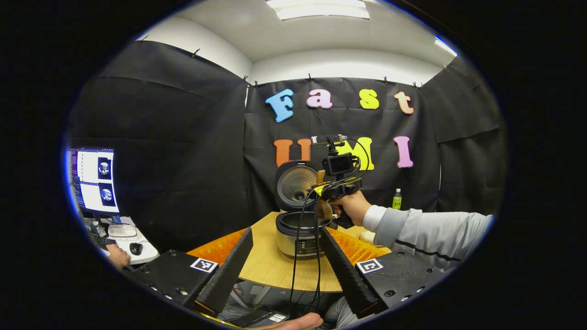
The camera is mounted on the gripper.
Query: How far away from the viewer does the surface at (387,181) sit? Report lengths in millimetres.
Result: 960 mm
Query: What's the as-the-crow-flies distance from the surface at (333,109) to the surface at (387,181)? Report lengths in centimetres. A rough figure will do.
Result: 79 cm
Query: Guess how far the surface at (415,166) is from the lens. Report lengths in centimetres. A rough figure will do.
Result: 85 cm
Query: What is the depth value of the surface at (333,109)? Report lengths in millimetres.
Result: 1097 mm
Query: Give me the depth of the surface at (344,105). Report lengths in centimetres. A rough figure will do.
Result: 108 cm
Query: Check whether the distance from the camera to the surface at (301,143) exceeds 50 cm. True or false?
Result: True
